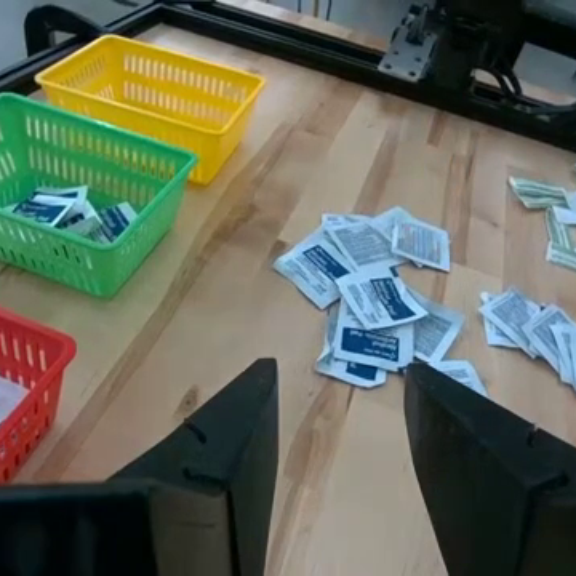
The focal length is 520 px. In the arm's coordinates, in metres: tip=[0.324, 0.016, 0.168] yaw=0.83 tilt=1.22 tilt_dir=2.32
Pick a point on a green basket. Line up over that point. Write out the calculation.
Green basket: at (16, 144)
Going straight down, the gripper lands: below the image
Gap right in the image ≈ -0.197 m
Gap up in the image ≈ 0.283 m
Image right, in the arm's axes = (cos(yaw), sin(yaw)) = (cos(0.83), sin(0.83)) = (0.675, 0.738)
Image up, in the arm's axes = (-sin(yaw), cos(yaw)) = (-0.738, 0.675)
Move = gap right × image right + gap up × image up = -0.197 × (0.675, 0.738) + 0.283 × (-0.738, 0.675) = (-0.342, 0.046) m
Target = tip + move = (0.324, 0.016) + (-0.342, 0.046) = (-0.018, 0.062) m
Length of the move = √((-0.342)² + 0.046²) = 0.345 m
Already lined up (within 0.02 m)? 0.345 ≥ 0.02, so no
